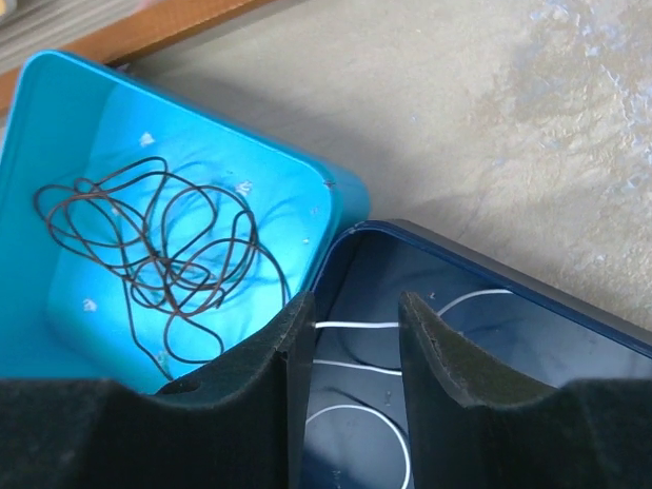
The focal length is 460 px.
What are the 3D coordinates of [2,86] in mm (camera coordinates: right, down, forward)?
(-198, -97, 295)

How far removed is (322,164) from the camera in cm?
20.3

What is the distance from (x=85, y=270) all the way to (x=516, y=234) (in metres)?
0.269

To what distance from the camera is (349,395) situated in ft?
0.842

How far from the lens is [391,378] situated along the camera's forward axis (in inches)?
9.77

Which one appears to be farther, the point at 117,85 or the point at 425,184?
the point at 117,85

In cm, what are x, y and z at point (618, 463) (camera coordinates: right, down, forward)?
(2.0, 1.5, 2.9)

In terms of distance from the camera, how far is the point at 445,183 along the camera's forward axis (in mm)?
233

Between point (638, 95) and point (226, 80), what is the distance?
0.215m

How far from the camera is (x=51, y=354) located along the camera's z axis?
12.12 inches

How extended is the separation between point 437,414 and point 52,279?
32.1 cm

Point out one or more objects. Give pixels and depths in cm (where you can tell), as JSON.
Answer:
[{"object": "navy tray", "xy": [558, 341], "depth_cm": 21.7}, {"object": "white cable", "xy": [359, 326]}]

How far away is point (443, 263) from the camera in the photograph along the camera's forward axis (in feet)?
0.767

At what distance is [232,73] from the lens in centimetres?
26.9

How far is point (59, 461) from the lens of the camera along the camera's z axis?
0.105 feet

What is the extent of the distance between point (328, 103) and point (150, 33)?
0.105 meters

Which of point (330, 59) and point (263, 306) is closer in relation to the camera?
point (330, 59)

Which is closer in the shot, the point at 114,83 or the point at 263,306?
the point at 263,306
